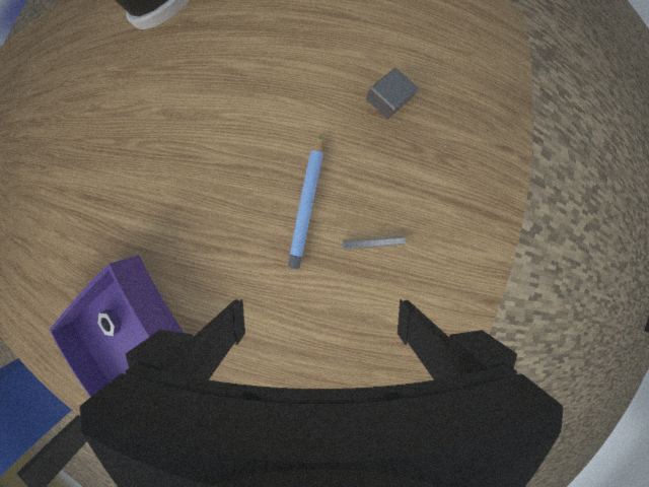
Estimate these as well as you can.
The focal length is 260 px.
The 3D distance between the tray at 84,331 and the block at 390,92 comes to 423 mm.
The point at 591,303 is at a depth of 886 mm.
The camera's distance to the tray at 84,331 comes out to 215 mm.
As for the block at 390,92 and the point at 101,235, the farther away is the point at 101,235.
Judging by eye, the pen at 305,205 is 192 mm from the camera.
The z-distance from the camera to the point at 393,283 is 209 mm.
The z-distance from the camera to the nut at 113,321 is 201 mm.
